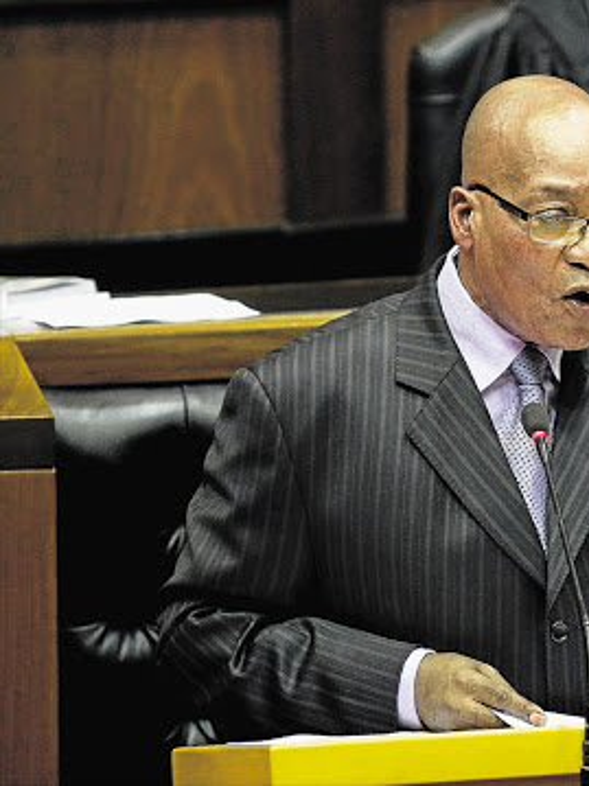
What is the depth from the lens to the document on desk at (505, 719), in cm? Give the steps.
Opposite edges: (242, 743), (584, 723)
Physical size parallel to the image plane ≈ 28.4 cm
Apparent size = √((584 − 242)² + (743 − 723)²) = 343 px
Focal length ≈ 11860 px
Depth = focal length × physical size / apparent size = 11860 × 28.4 / 343 = 982.0 cm
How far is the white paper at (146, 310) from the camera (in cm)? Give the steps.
Opposite edges: (3, 324), (256, 311)
Physical size parallel to the image plane ≈ 22.5 cm
Apparent size = √((256 − 3)² + (324 − 311)²) = 253 px
Depth = focal length × physical size / apparent size = 11860 × 22.5 / 253 = 1054.7 cm
